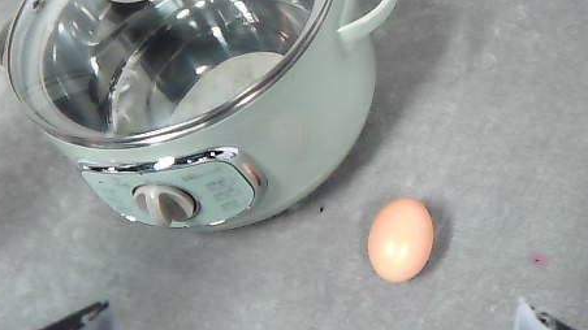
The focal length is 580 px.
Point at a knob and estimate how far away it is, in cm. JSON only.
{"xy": [165, 203], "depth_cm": 37.2}
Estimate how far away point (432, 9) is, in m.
0.508
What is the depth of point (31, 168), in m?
0.542
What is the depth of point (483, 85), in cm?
46.0
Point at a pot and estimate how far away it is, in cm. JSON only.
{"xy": [197, 69], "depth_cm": 49.9}
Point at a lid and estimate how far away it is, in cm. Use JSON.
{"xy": [137, 50], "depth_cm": 47.2}
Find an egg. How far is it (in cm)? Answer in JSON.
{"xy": [400, 246], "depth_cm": 37.7}
